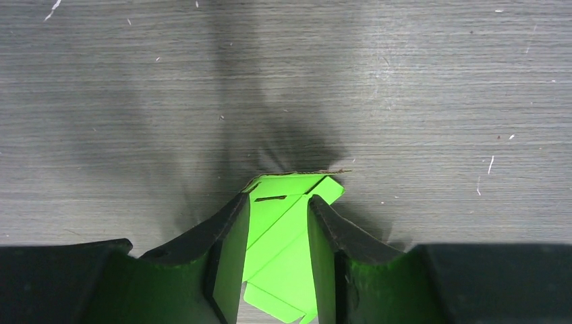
How far apart are the spot at pixel (65,104) and the spot at pixel (51,142) in real space, point to point? Use inches. Answer: 1.5
Depth of the spot at pixel (197,194) from the viewer? Use inches. Answer: 9.6
Depth reading at the spot at pixel (148,198)? Use inches. Answer: 9.8
